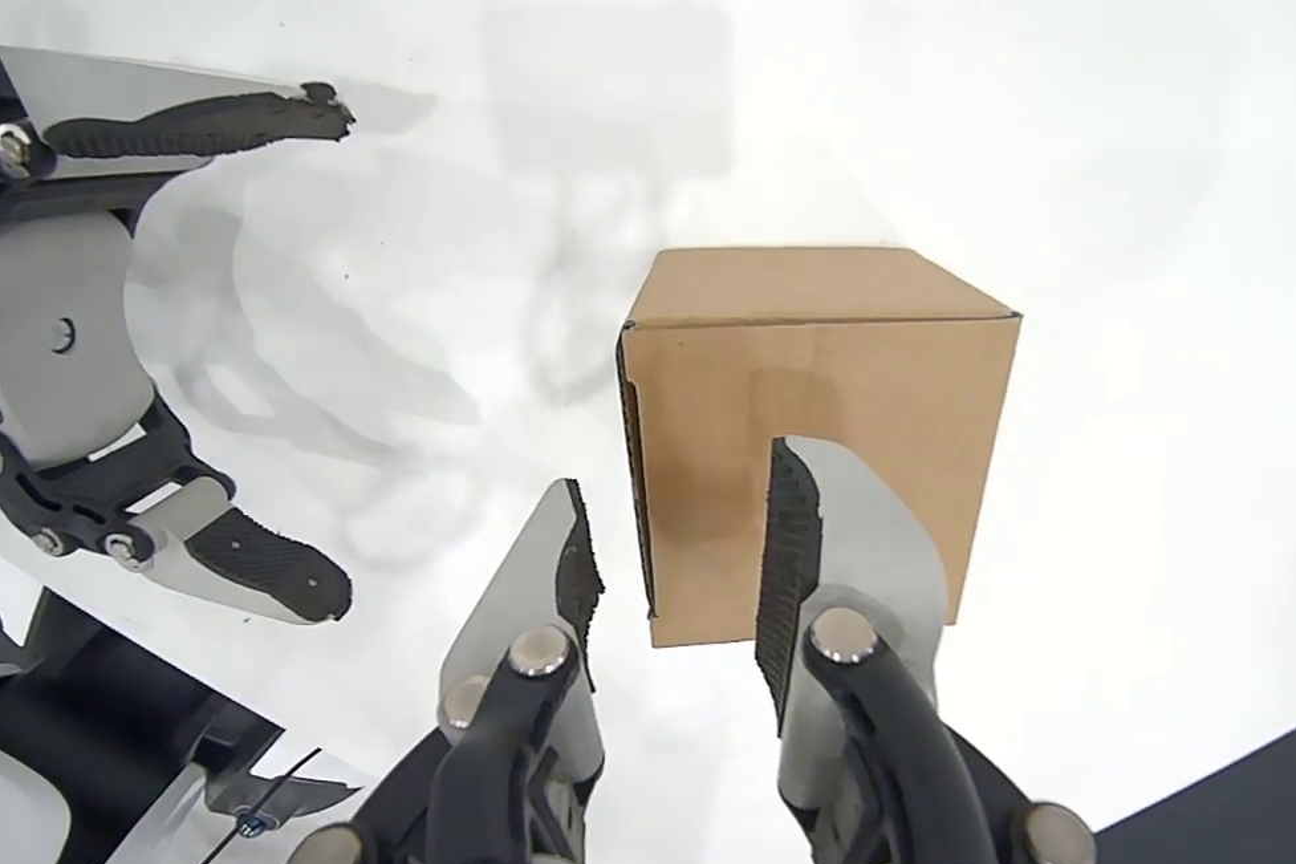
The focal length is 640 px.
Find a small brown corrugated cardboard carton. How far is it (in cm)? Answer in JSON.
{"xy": [872, 352], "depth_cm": 12.8}
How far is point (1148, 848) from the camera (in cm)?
33.7
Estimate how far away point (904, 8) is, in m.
0.165
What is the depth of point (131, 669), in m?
0.610
